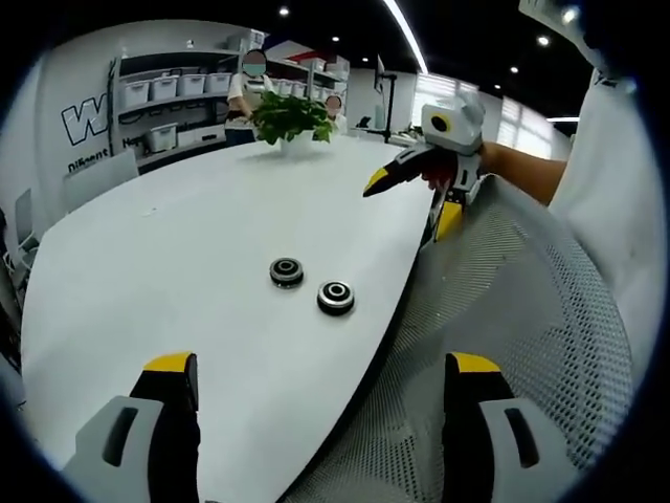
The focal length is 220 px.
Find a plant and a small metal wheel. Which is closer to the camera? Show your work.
Plant: pixel (283, 115), depth ≈ 75.2 cm
Small metal wheel: pixel (336, 293), depth ≈ 25.1 cm
Comparison: 25.1 < 75.2
Closer: small metal wheel
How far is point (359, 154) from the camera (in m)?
1.107
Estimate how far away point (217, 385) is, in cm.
16.1
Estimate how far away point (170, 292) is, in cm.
24.1
